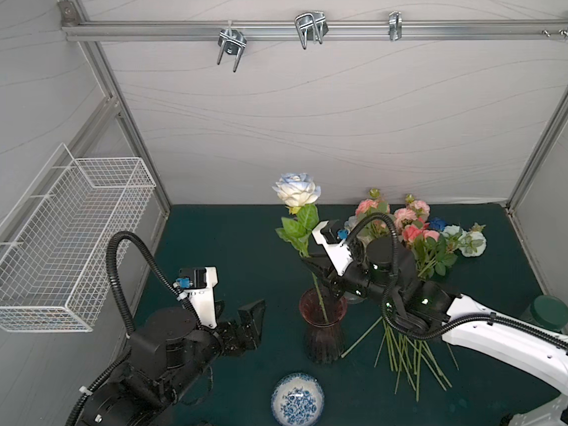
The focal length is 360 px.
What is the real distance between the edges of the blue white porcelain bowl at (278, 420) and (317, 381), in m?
0.117
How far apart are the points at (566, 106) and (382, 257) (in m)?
0.809
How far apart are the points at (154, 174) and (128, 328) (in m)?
0.860
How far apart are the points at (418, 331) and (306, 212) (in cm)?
26.8
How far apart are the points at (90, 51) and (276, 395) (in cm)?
90.1
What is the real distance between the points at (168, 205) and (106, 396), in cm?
93.4
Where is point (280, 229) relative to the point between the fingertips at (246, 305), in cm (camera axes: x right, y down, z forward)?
5.8, -13.5, 2.3
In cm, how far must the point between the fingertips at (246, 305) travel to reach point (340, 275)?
17.5
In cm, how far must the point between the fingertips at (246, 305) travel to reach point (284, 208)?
18.4
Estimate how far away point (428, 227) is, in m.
1.122
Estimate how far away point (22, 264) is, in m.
0.638
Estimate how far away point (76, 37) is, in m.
0.807
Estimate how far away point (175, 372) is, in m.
0.466
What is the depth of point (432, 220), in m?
1.136
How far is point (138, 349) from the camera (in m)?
0.424
